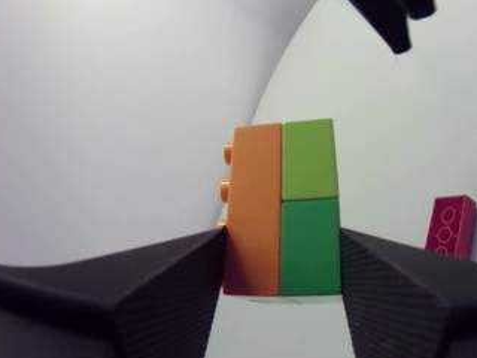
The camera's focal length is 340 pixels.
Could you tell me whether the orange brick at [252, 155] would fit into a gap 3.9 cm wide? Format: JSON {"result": true}
